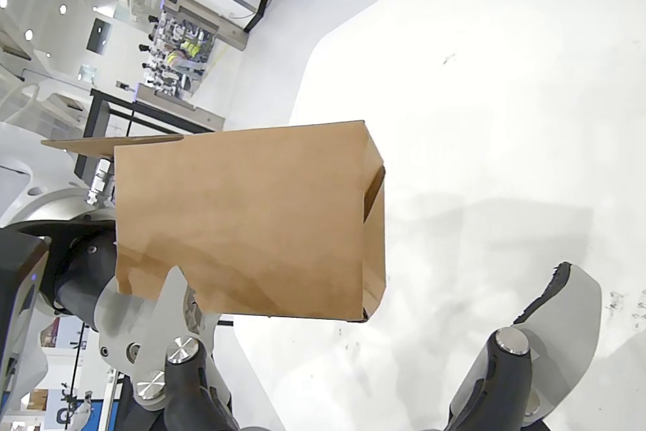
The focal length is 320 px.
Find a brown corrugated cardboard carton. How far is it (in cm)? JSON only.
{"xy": [271, 222], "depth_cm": 13.0}
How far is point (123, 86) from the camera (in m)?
4.015
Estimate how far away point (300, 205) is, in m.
0.127
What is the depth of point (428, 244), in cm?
27.8
